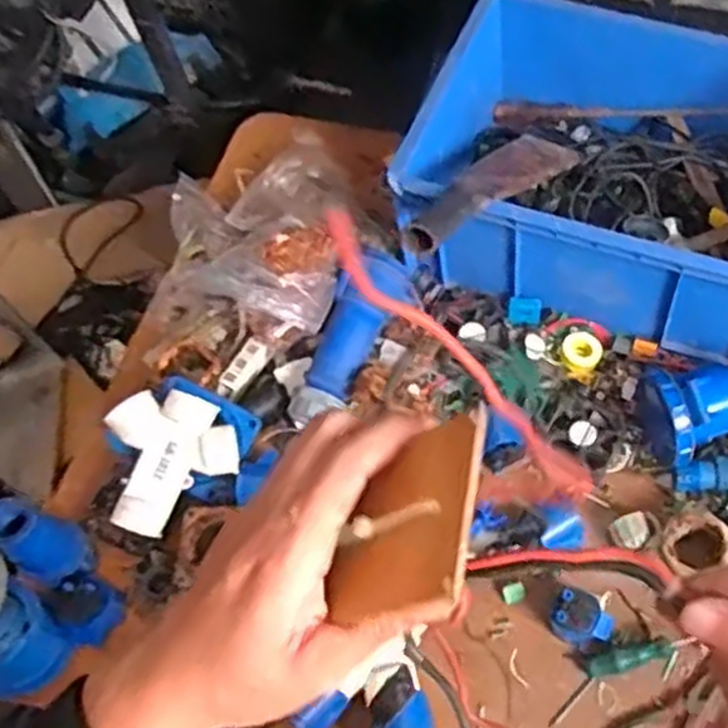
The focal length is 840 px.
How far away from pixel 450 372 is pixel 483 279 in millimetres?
137

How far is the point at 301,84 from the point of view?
1532 mm

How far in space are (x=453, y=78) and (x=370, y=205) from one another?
196 millimetres

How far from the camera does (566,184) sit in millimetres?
1018

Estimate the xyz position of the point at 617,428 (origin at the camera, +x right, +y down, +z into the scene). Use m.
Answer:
(0.291, 0.073, 0.914)

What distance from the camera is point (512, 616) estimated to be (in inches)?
33.15

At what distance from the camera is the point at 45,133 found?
1765mm

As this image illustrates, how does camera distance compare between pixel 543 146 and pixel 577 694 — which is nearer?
pixel 577 694

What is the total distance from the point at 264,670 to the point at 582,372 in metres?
0.703

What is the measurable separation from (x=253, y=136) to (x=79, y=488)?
0.541 m

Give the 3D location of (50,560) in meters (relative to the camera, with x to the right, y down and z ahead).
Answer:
(-0.285, 0.191, 0.882)

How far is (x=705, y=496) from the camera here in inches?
33.43

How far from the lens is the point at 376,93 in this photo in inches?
60.60

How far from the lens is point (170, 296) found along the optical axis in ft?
3.695

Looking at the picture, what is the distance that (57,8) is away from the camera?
166.8 cm

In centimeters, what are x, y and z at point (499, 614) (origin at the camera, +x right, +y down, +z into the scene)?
(14.3, 26.0, 84.6)

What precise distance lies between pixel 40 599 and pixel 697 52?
99.5cm

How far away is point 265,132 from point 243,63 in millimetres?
844

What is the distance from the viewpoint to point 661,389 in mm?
828
